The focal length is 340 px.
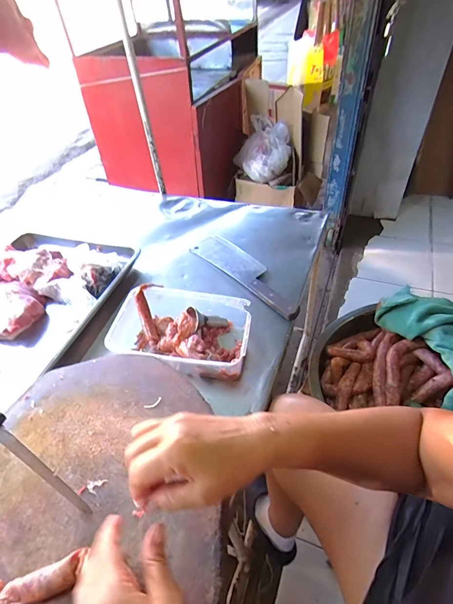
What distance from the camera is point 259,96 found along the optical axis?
5.498 feet

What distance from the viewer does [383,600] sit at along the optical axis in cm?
41.7

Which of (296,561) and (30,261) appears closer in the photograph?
(30,261)

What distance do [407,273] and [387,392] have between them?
117.6 centimetres

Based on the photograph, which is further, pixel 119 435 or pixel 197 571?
pixel 119 435

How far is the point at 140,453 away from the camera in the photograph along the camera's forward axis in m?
0.298

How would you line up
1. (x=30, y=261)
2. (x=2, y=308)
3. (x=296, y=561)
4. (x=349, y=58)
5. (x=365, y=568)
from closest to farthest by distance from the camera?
1. (x=365, y=568)
2. (x=2, y=308)
3. (x=30, y=261)
4. (x=296, y=561)
5. (x=349, y=58)

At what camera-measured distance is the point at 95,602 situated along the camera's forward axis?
0.241m

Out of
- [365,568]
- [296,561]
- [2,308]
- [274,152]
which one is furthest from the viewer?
[274,152]

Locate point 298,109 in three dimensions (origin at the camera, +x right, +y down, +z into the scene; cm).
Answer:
(32.9, -87.4, 154.3)

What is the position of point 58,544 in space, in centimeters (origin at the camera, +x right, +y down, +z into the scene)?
(-18.9, 27.2, 38.2)

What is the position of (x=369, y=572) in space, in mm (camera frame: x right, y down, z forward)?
(182, 344, 432)

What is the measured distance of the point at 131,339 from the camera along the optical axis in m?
0.687

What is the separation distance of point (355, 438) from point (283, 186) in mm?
1569

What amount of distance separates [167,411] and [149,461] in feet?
0.660

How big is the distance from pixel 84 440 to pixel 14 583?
6.11 inches

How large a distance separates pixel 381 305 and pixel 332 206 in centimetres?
103.6

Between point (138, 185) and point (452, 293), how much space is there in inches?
63.47

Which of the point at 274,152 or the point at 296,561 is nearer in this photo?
the point at 296,561

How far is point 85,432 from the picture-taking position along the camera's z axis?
47.5cm

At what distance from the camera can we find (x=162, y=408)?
48.7 centimetres

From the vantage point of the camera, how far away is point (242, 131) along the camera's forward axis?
1792mm

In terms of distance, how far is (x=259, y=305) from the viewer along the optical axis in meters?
0.724
